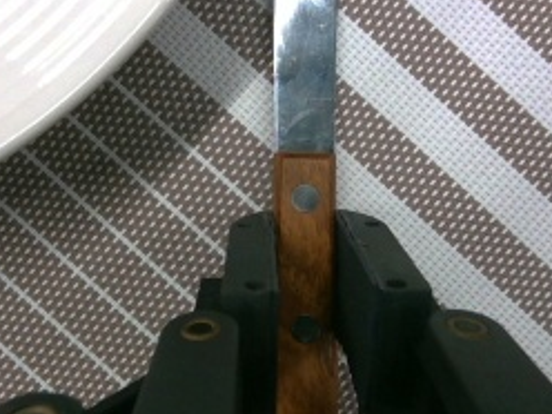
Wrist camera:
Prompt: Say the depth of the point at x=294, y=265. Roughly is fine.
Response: about 4 inches

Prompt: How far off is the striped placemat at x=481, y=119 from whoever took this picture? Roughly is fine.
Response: about 4 inches

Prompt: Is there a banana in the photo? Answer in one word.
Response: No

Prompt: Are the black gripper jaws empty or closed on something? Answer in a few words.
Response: Closed on something

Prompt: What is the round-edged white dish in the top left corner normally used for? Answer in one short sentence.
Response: It is normally used for holding or serving food.

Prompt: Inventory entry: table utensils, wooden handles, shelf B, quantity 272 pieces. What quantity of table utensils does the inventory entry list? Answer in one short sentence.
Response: The entry lists 272 pieces.

